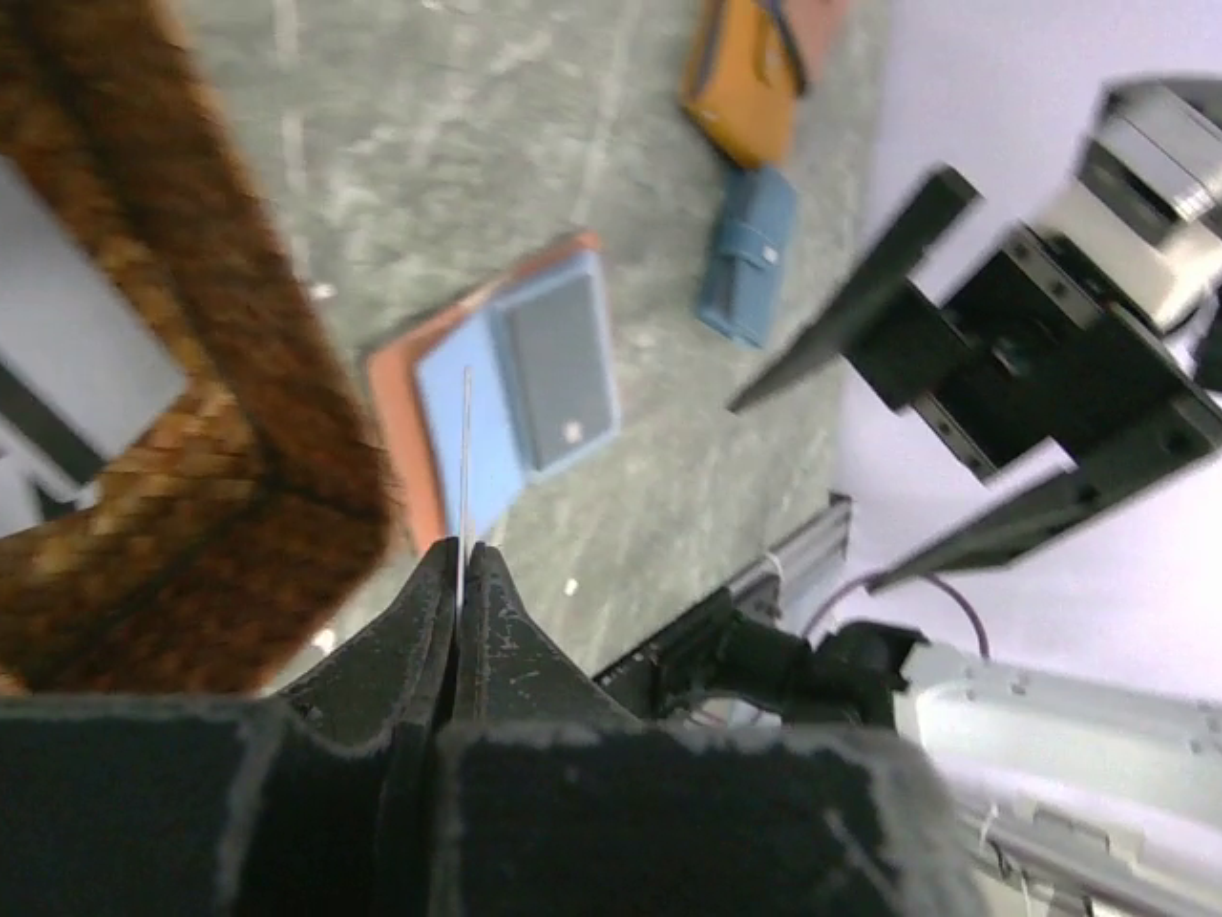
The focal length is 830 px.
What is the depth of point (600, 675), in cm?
53.2
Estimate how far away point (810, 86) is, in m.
0.538
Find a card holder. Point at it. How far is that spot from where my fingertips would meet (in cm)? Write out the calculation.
Where the fingertips would meet: at (470, 560), depth ≈ 14.9 cm
Card holder: at (739, 295), depth ≈ 51.6 cm
Ahead = object depth - fingertip depth = 51.6 - 14.9 = 36.7 cm
Right of the fingertips ≈ 15.4 cm
Down from the fingertips ≈ -12.3 cm
Total distance = √(ahead² + right² + down²) = √(36.7² + 15.4² + (-12.3)²) = 41.7 cm
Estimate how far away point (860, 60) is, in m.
0.649
